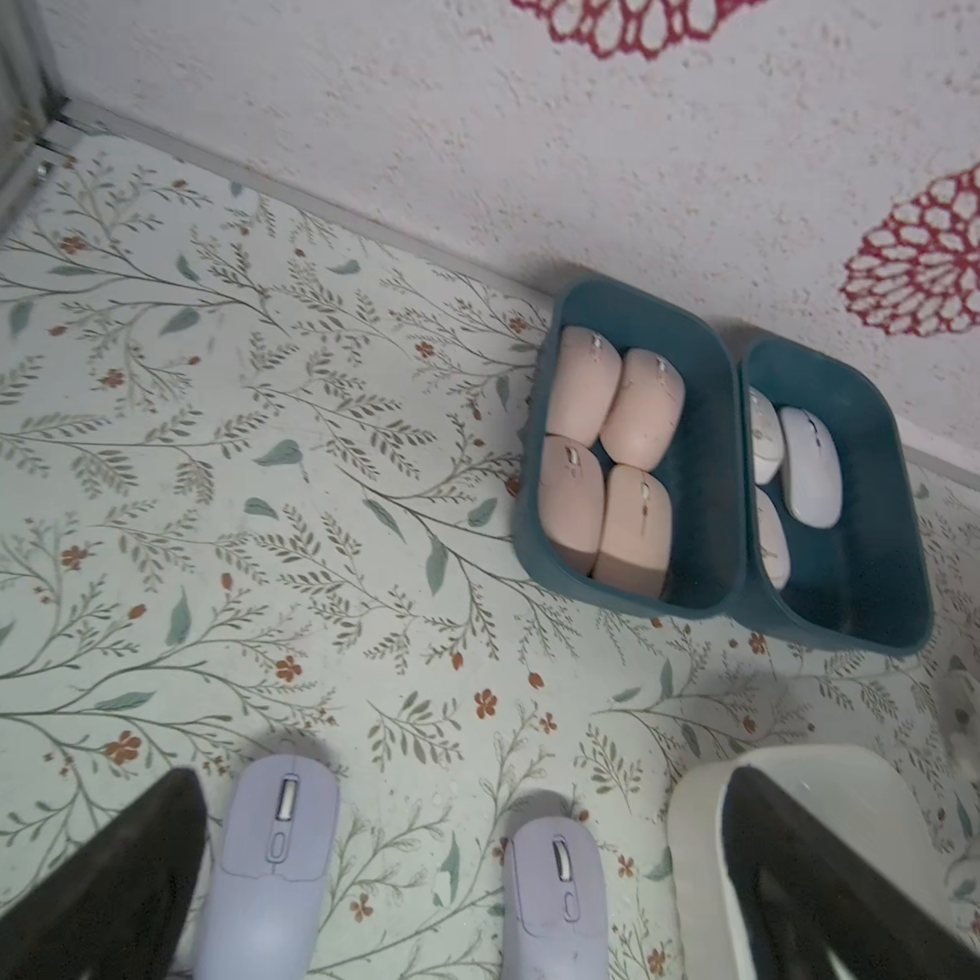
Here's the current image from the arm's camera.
Determine if the end effector, advanced 5.9 cm along its pointing direction, would still be short of the lilac mouse at pixel column 267, row 883.
yes
What lateral offset do the fingertips have to make up to be aligned with the lilac mouse at pixel column 267, row 883? (Unit: centimeters) Digits only. Count right as positive.
-9.9
